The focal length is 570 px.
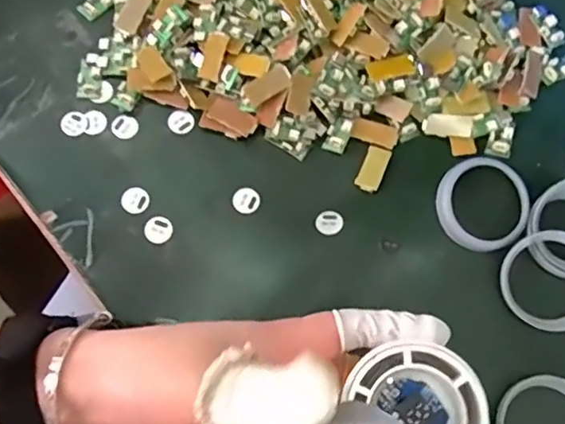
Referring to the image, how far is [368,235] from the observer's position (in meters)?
0.35

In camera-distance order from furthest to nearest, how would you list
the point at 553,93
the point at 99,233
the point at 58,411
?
1. the point at 553,93
2. the point at 99,233
3. the point at 58,411

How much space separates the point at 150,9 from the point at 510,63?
0.821 ft

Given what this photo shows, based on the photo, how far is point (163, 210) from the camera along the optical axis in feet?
1.20

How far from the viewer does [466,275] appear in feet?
1.18

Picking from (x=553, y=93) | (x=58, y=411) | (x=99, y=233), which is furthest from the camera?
(x=553, y=93)

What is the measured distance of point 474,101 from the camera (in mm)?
387

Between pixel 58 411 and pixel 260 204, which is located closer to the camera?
pixel 58 411

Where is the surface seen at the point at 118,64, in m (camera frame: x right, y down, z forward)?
(-0.111, -0.100, 0.395)

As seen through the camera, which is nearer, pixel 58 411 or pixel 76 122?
pixel 58 411

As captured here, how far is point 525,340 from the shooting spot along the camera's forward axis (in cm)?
35.4

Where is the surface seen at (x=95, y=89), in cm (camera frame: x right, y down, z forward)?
(-12.5, -8.2, 38.9)

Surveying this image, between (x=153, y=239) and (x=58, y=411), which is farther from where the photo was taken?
(x=153, y=239)

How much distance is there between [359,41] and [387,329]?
21.5 centimetres

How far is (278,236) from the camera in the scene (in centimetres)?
35.8

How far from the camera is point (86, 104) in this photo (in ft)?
1.27

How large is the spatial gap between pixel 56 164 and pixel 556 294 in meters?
0.33

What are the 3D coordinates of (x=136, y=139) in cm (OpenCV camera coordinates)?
(-9.6, -4.7, 38.1)

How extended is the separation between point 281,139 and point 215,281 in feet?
0.34

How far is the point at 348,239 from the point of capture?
0.36 m

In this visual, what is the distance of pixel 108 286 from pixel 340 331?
155mm

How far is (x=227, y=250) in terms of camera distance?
1.164ft
